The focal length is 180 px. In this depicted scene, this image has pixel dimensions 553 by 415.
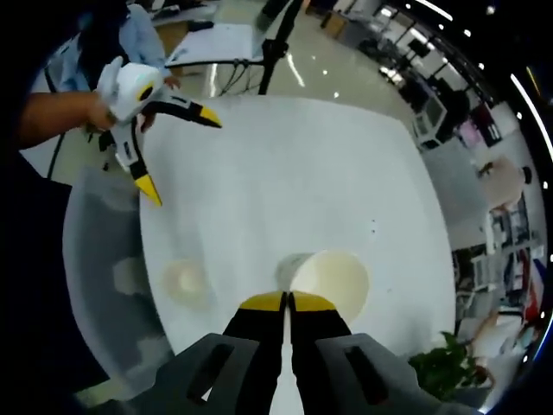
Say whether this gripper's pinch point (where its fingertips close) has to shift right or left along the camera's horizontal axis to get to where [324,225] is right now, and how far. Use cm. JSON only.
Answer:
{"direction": "right", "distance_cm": 8.5}

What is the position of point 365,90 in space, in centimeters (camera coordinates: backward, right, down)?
(-236.6, 131.6, -199.3)

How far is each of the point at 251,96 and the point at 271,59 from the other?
0.585 ft

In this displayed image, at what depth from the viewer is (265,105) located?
0.507m

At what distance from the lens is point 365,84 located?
248.8 centimetres

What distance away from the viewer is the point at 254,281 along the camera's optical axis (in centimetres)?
35.8

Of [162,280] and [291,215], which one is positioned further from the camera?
[291,215]

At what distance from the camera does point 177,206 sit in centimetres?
34.8

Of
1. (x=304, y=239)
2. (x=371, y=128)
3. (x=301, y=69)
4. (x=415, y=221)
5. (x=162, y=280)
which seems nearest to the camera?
(x=162, y=280)

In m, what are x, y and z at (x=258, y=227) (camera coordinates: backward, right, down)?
(-0.394, -0.059, 0.039)

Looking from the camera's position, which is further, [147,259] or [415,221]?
[415,221]

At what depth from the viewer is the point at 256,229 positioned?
391 mm

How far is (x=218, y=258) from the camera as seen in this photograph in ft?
1.141

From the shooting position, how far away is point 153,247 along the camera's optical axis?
30.5 centimetres

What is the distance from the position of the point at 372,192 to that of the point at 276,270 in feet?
1.278

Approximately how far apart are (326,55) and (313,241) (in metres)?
3.586

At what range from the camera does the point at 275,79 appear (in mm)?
1723

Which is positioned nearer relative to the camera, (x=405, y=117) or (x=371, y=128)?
(x=371, y=128)

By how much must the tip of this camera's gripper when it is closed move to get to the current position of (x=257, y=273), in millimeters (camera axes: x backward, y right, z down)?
(-238, -70, 78)

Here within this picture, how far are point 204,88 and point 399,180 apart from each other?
1678mm

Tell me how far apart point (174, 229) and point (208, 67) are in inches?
76.47

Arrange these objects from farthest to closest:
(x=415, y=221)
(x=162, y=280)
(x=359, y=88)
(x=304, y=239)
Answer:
1. (x=359, y=88)
2. (x=415, y=221)
3. (x=304, y=239)
4. (x=162, y=280)

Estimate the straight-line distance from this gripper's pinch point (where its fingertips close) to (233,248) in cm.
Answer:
26.7

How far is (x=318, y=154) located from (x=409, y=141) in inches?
26.11

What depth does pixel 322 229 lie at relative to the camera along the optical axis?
17.47 inches

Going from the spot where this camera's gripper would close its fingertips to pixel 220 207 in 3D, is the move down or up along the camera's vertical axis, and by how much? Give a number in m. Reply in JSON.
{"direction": "up", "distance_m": 0.060}

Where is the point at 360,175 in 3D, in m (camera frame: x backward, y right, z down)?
(-0.544, 0.238, -0.109)
